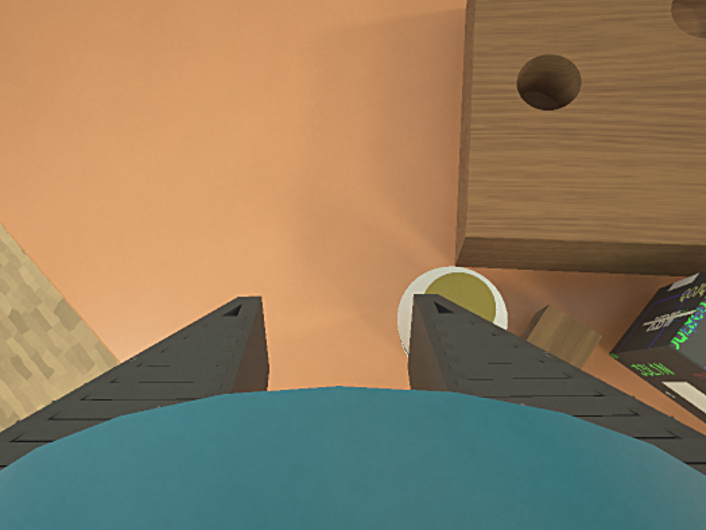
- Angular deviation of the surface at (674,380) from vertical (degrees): 0 deg
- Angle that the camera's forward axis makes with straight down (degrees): 14 deg
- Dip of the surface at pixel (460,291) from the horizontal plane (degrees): 0 deg
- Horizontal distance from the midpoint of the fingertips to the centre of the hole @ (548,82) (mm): 175 mm
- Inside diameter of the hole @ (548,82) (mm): 33 mm
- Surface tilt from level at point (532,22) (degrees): 0 deg
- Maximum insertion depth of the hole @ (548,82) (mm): 38 mm
